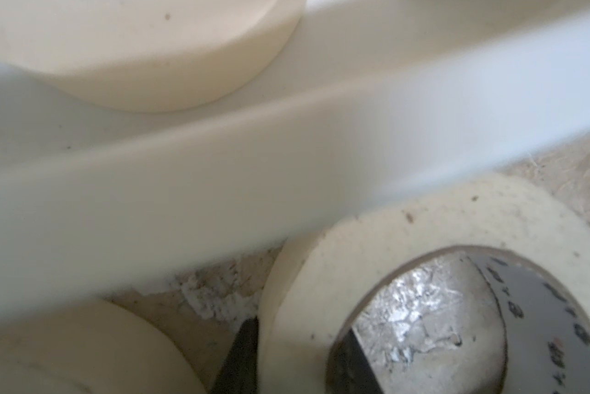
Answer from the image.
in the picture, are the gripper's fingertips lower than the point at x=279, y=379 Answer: No.
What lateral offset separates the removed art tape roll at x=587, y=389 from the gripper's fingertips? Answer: 82 millimetres right.
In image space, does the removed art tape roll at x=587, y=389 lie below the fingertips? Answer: Yes.
